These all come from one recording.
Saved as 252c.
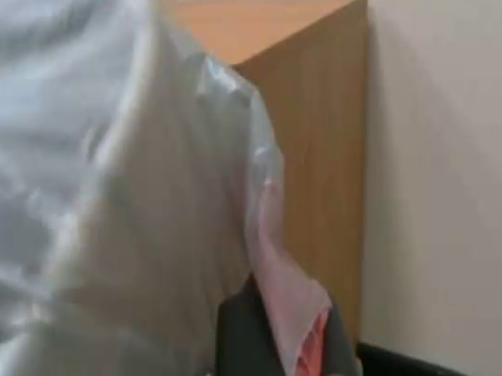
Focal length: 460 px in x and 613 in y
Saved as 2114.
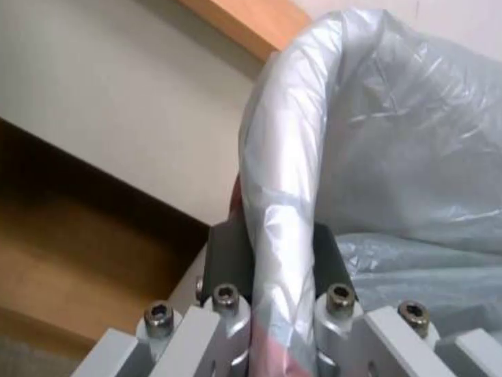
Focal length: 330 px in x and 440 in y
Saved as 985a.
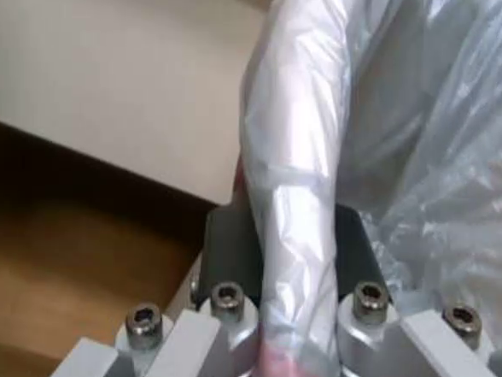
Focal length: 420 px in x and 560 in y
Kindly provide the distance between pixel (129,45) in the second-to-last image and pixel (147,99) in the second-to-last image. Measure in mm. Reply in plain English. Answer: In the real scene, pixel (129,45) in the second-to-last image and pixel (147,99) in the second-to-last image are separated by 37 mm, point to point.
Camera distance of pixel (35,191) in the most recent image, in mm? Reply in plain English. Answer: The depth at pixel (35,191) in the most recent image is 589 mm.
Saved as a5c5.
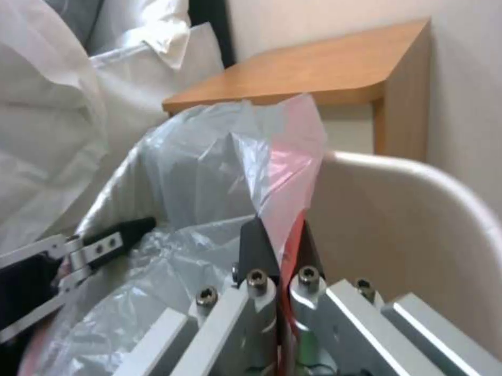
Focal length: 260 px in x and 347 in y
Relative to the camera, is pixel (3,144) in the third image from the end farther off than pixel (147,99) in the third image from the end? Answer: yes
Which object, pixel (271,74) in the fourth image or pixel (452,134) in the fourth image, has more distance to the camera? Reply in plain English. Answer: Checking pixel (271,74) in the fourth image against pixel (452,134) in the fourth image, the farther from the camera turns out to be pixel (452,134) in the fourth image.
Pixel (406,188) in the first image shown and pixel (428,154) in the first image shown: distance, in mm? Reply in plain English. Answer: Pixel (406,188) in the first image shown and pixel (428,154) in the first image shown sit about 45 mm from each other.
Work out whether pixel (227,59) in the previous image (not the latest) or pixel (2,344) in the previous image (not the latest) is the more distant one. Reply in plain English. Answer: When pixel (227,59) in the previous image (not the latest) and pixel (2,344) in the previous image (not the latest) are compared by camera distance, the farther is pixel (2,344) in the previous image (not the latest).
